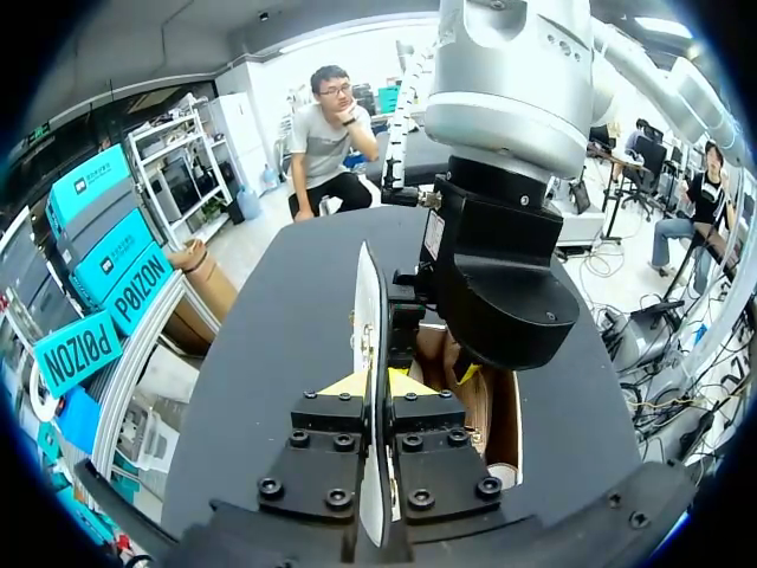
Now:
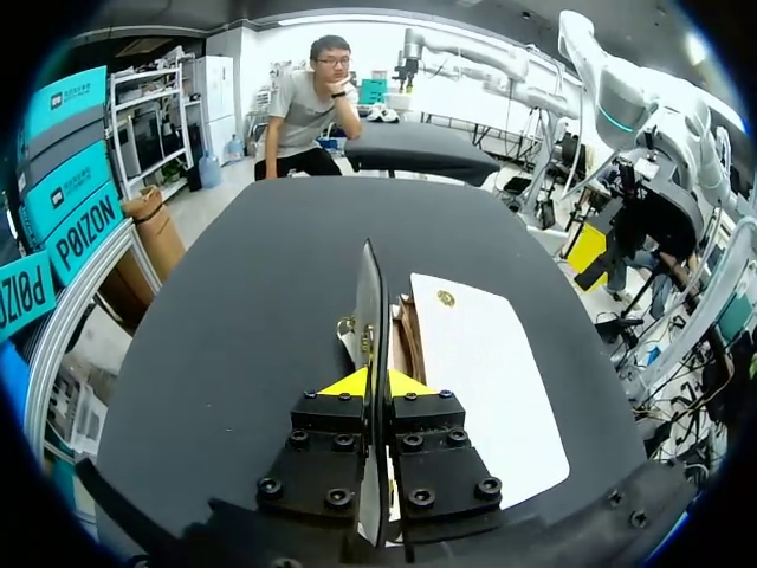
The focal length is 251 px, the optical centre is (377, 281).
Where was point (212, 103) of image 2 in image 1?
[237, 139]
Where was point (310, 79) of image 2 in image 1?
[319, 111]
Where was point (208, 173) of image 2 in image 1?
[248, 206]
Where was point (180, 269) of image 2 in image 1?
[230, 317]
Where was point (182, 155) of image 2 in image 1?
[219, 193]
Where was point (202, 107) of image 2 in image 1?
[228, 144]
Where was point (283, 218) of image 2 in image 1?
[309, 263]
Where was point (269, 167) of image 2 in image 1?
[300, 200]
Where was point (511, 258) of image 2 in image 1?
hidden
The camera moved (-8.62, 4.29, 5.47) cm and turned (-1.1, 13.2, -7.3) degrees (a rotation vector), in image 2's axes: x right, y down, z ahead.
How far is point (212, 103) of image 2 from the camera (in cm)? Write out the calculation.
Match in image 1: (237, 139)
Lens distortion: too large to triangulate
Depth by eye ≈ 250.6 cm
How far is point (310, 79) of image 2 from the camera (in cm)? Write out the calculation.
Match in image 1: (319, 111)
Lens distortion: too large to triangulate
Depth by eye ≈ 86.2 cm
